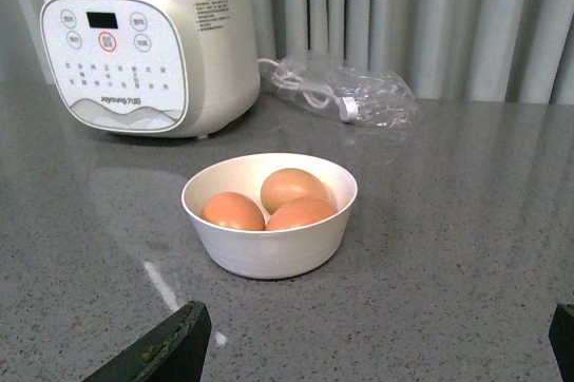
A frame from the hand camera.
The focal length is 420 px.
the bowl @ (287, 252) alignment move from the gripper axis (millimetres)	left by 39, down by 76
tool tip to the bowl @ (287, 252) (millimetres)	160
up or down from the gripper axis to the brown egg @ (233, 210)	down
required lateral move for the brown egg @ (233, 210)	left
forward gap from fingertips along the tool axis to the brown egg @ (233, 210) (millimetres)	162
